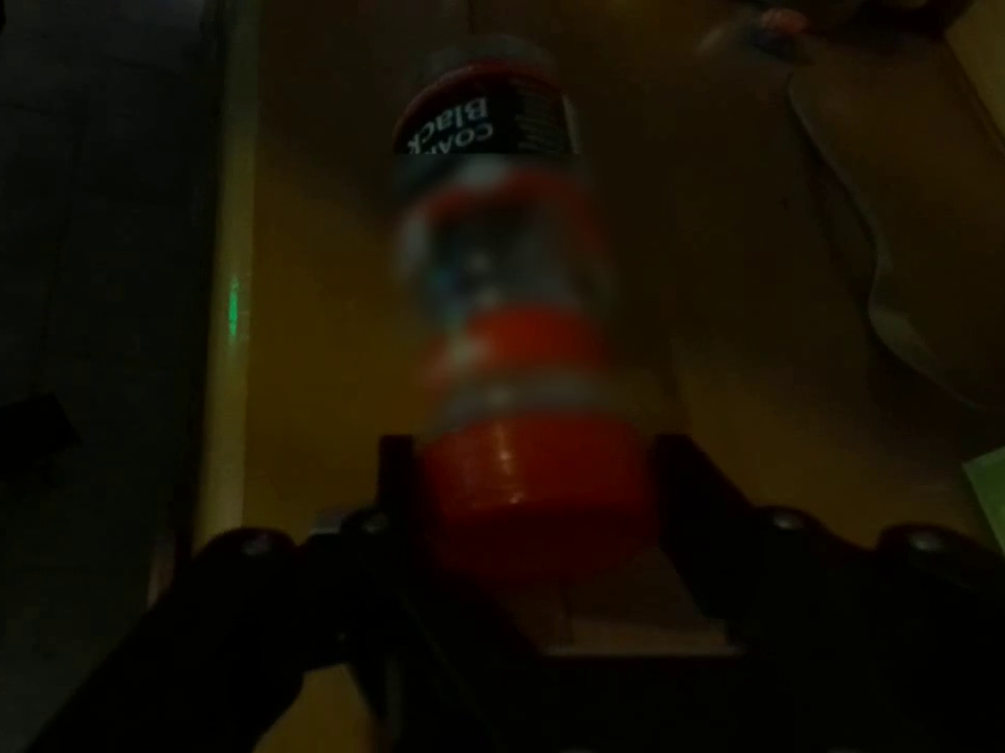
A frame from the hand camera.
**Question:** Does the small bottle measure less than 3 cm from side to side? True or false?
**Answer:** False

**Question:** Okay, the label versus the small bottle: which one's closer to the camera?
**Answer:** The small bottle

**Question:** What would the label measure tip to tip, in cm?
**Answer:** 4.1 cm

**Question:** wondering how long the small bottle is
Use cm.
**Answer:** 13.6 cm

